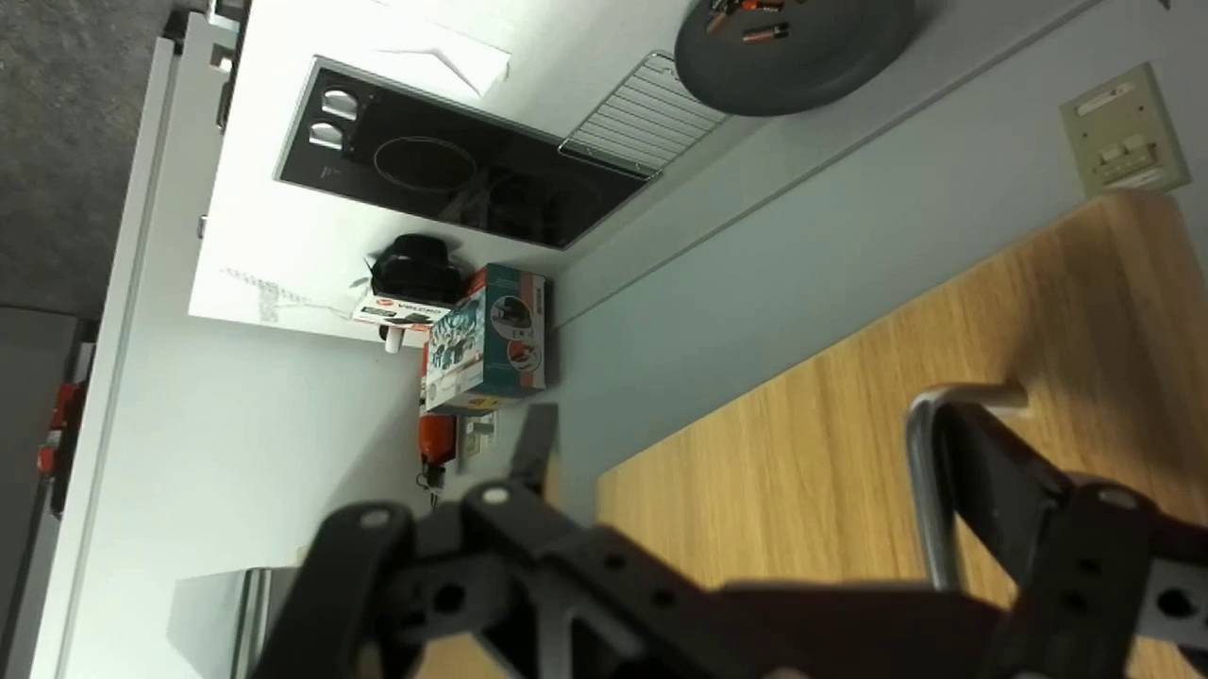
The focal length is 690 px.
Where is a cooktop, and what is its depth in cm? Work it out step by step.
Pixel: (424, 159)
Edge pixels: (296, 117), (602, 218)
Span in the image = sqrt((602 - 296)^2 + (218 - 117)^2) = 322 px
True span: about 49.3 cm
Depth = focal length * true span / span in the image = 690 * 49.3 / 322 = 105.6 cm
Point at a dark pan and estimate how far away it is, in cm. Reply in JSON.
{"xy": [793, 57], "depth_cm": 79.7}
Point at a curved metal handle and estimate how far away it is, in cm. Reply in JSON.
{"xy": [931, 472], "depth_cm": 15.6}
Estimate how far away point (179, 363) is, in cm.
159.0
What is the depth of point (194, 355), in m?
1.608
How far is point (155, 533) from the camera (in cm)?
145.2
